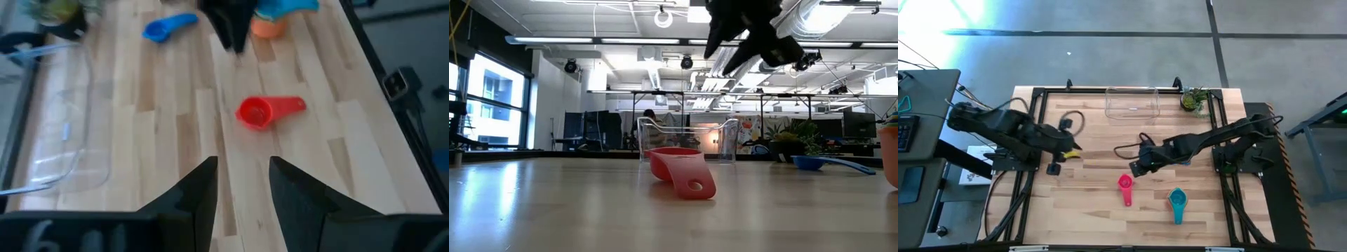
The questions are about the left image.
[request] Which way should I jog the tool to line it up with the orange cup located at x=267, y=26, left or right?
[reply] right
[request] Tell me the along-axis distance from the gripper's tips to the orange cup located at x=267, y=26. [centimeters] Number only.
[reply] 41.8
